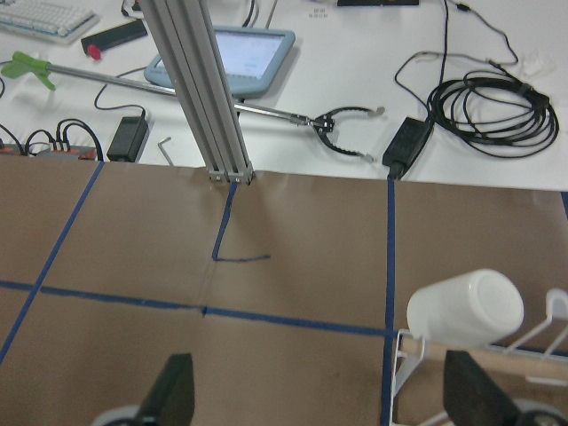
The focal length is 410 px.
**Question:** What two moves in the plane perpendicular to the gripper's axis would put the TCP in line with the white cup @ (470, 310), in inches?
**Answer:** 5.7 in to the right, 1.8 in down

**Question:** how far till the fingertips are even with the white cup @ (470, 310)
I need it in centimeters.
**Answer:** 19.0 cm

